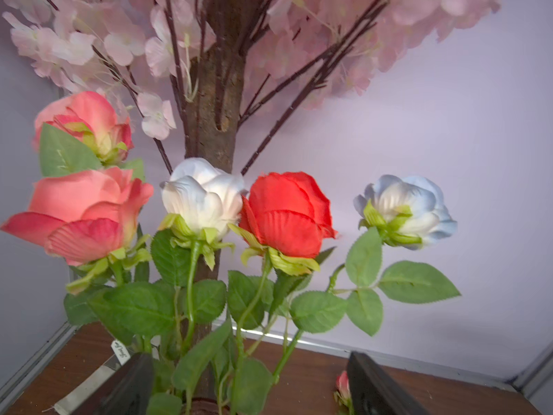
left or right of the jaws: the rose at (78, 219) left
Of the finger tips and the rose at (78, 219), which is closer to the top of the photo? the rose at (78, 219)
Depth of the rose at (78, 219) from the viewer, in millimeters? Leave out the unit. 130
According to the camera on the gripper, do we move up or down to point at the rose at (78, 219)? up
